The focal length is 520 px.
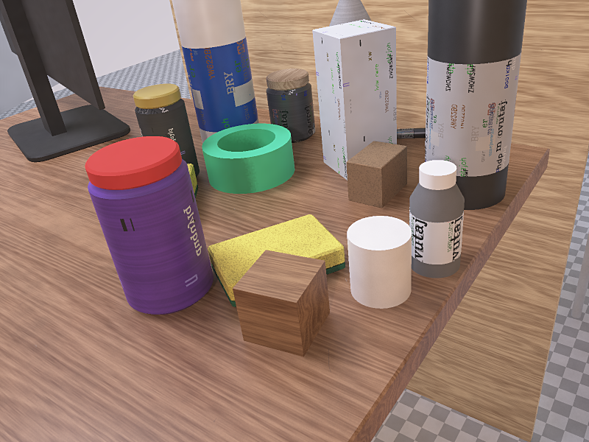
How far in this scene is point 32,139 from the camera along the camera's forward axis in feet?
2.89

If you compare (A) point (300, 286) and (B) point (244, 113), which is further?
(B) point (244, 113)

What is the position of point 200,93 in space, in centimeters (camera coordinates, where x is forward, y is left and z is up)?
(70.4, 12.8, 17.4)

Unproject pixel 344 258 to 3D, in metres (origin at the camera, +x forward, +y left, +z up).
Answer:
(0.482, -0.046, -0.035)

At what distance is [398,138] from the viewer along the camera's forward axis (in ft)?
2.41

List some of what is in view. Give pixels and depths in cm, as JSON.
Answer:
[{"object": "box", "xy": [355, 88], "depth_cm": 58.6}, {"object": "jar", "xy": [151, 223], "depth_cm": 40.6}, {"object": "bottle", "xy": [436, 220], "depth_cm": 43.1}, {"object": "cylinder", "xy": [380, 261], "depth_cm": 41.0}]

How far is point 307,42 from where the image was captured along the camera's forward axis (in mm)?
1132

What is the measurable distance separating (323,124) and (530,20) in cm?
45.5

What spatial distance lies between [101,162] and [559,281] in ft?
3.14

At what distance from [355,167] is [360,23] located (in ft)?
0.59

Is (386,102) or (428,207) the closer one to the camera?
(428,207)

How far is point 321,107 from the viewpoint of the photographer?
2.134ft

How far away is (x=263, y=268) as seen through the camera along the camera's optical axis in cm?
41.0

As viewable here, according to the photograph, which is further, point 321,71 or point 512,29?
point 321,71

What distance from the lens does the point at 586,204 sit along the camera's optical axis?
2.23 m

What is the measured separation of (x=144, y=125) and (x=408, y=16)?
586 millimetres

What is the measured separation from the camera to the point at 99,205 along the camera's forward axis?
40.4cm

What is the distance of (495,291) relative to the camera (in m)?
1.15
